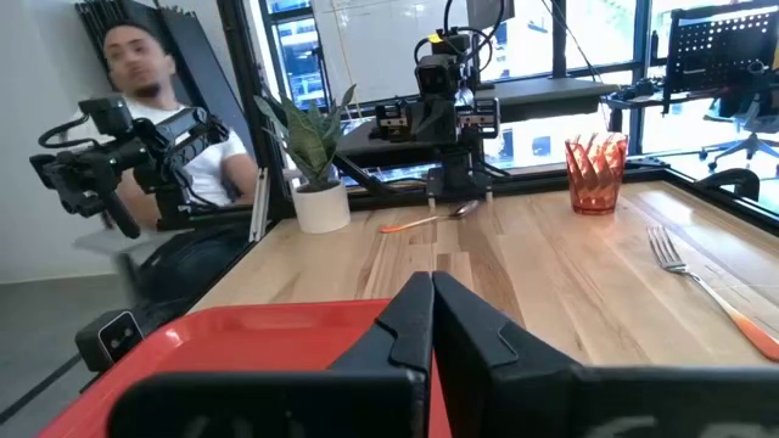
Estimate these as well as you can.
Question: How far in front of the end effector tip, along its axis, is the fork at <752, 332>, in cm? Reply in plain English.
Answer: Around 18.6 centimetres forward.

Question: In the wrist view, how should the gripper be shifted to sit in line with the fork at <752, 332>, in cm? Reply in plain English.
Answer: Move 29.2 centimetres to the right and 15.2 centimetres down to align with the fork at <752, 332>.

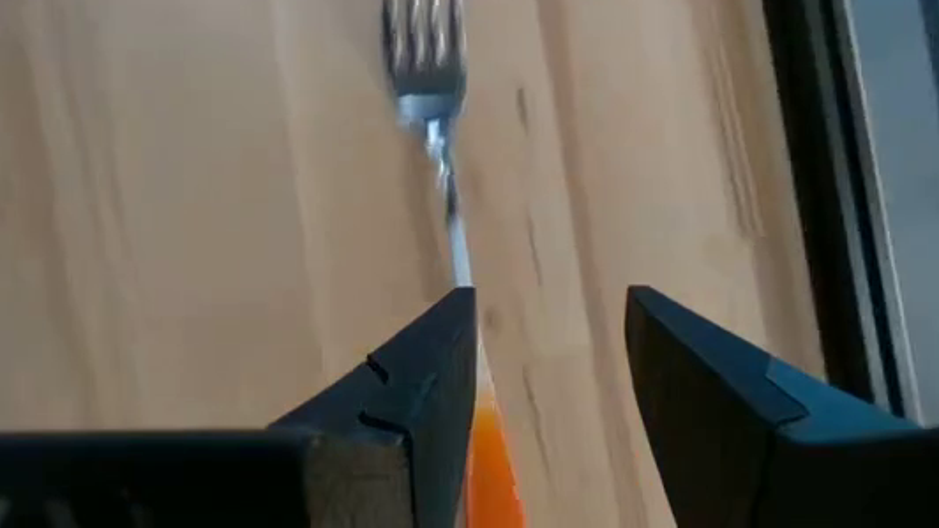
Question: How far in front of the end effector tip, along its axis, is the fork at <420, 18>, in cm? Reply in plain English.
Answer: Around 10.0 centimetres forward.

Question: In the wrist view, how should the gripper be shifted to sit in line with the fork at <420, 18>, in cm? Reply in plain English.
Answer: Move 3.8 centimetres to the left and 4.9 centimetres up to align with the fork at <420, 18>.

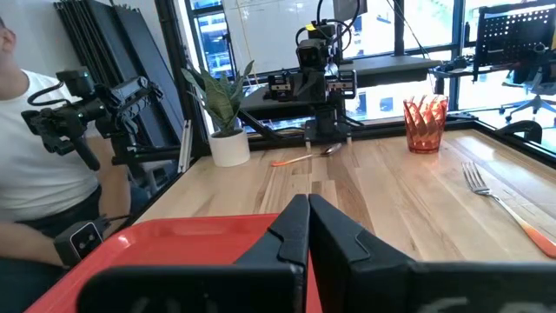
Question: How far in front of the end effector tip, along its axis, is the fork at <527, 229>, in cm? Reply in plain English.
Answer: Around 20.2 centimetres forward.

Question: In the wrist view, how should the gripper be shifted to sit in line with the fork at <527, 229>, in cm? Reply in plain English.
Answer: Move 29.4 centimetres to the right and 15.1 centimetres down to align with the fork at <527, 229>.

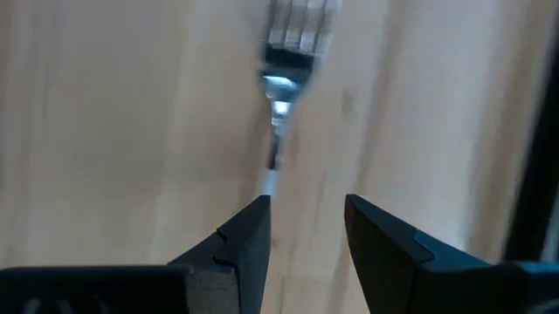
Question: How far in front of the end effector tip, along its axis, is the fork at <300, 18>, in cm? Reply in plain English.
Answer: Around 4.0 centimetres forward.

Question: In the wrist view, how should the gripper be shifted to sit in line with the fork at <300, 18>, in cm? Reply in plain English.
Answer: Move 0.4 centimetres to the left and 6.9 centimetres up to align with the fork at <300, 18>.

